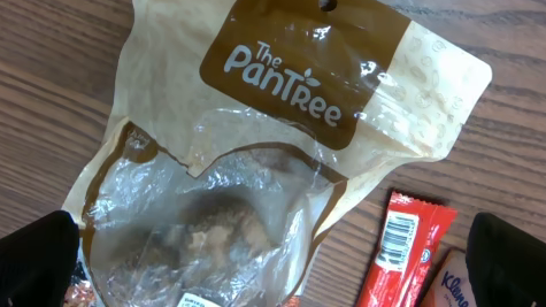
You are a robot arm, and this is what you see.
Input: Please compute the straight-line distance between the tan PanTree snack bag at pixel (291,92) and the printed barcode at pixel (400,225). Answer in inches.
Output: 4
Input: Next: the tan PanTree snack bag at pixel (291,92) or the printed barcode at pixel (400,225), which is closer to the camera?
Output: tan PanTree snack bag
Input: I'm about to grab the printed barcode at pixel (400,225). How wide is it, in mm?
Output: 15
